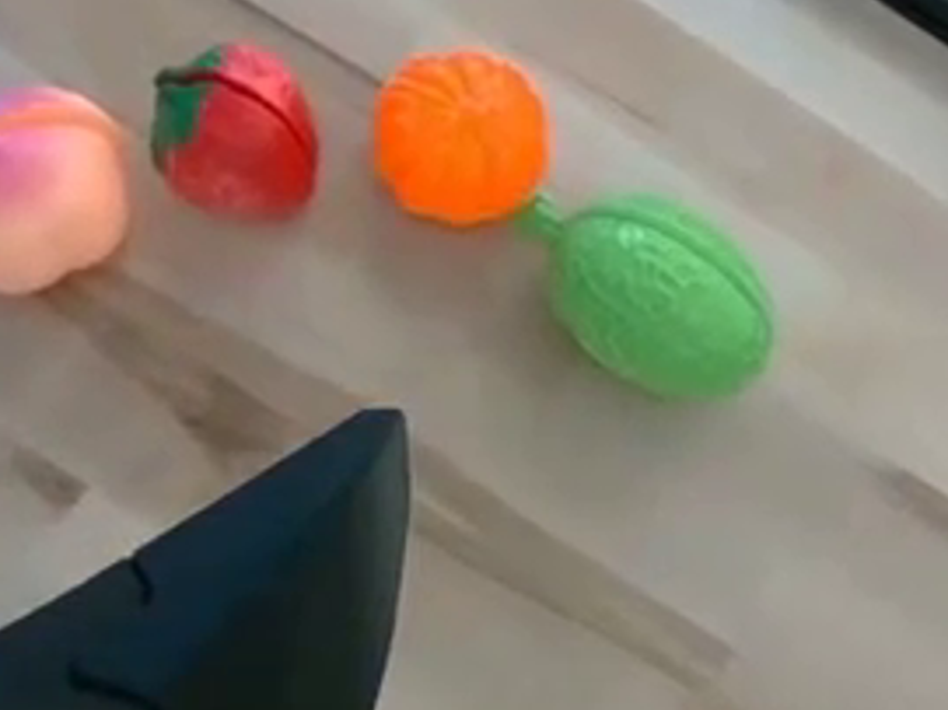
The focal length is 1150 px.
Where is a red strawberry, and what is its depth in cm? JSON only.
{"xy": [236, 127], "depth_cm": 30.4}
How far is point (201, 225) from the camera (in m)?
0.335
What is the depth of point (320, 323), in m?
0.334
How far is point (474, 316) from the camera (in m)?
0.344
